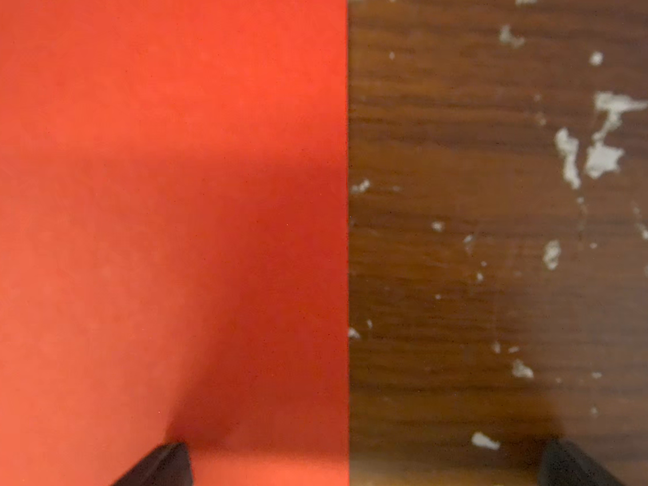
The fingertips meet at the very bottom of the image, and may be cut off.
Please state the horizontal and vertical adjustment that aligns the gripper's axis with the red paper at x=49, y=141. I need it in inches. The gripper should go 2.4in left and 2.8in up.
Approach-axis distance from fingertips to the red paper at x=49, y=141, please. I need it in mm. Estimated 16mm.
